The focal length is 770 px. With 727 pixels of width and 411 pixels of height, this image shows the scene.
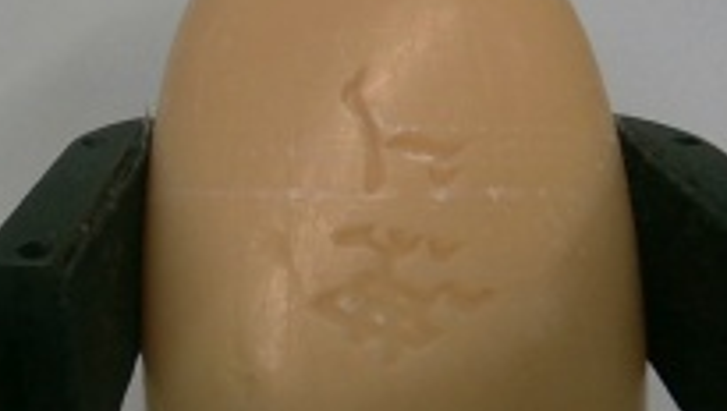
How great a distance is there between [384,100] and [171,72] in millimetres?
24

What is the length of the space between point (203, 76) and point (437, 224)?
0.028 m

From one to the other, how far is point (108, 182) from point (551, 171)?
45 millimetres

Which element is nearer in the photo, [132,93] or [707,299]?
[707,299]

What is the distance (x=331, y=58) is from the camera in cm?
7.7

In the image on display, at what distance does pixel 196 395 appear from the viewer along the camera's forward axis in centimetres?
7.1

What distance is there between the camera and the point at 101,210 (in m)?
0.074

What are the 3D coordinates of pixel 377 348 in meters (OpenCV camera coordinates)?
(0.001, 0.012, 0.069)

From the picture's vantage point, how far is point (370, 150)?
0.074 meters

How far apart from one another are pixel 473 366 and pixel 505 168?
0.062ft

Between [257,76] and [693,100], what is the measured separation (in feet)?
0.468

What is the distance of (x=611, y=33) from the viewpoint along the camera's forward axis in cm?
19.3

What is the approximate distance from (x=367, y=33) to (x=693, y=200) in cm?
3.6

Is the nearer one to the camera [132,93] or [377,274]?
[377,274]

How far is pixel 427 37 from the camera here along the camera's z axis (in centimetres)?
7.8

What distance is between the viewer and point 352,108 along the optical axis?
7.5 centimetres

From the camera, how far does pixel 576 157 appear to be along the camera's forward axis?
0.257ft

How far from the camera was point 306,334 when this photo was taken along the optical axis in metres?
0.069

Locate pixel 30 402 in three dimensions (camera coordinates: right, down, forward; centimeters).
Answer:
(-3.0, 1.7, 6.8)

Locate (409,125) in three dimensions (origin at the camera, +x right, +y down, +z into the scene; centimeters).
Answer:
(0.4, -0.8, 7.5)
